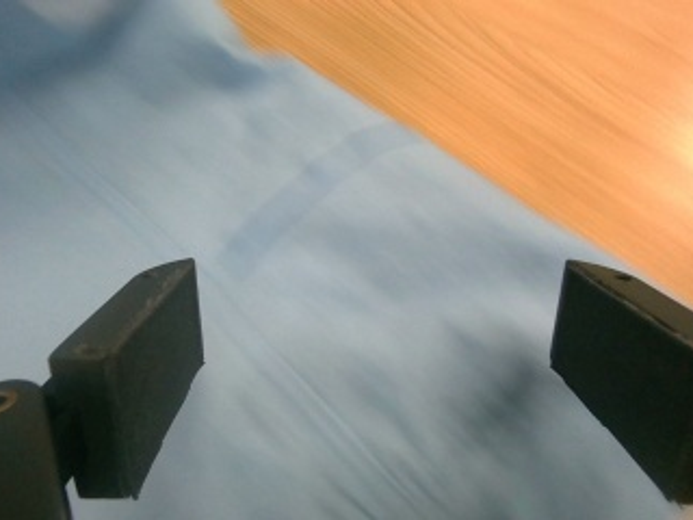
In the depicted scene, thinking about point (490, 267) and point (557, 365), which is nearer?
point (557, 365)

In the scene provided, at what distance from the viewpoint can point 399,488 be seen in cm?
11.5

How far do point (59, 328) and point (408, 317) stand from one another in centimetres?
10.1

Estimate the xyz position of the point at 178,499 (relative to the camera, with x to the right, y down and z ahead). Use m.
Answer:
(-0.041, 0.058, 0.112)

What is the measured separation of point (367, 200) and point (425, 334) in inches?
1.98

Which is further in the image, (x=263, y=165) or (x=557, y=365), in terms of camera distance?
(x=263, y=165)

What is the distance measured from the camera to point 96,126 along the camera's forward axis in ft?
0.575

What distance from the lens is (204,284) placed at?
142 millimetres

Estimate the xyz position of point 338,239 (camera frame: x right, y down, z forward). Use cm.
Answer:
(-0.3, -0.7, 15.1)

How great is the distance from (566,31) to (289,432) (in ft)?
0.666

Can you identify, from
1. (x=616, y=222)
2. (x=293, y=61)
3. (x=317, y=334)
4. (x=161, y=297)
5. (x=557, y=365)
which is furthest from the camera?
(x=293, y=61)

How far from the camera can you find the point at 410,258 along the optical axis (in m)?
0.148

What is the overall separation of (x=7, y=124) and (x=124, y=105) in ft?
0.145

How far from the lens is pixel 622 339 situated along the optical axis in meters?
0.080

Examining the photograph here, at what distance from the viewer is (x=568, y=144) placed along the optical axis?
0.174 m

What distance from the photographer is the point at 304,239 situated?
15.1 centimetres

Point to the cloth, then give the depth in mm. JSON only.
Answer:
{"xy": [92, 163], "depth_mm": 166}

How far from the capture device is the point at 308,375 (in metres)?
0.128
